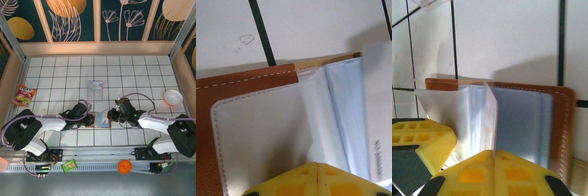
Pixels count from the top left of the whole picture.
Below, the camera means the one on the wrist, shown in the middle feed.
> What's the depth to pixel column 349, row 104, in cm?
10.8 centimeters.
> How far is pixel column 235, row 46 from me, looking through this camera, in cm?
8.7 centimeters.
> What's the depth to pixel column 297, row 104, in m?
0.095 meters.
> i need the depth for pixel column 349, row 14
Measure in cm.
11.9 centimeters.
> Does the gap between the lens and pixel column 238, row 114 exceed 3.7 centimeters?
Yep.
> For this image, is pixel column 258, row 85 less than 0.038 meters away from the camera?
Nope.
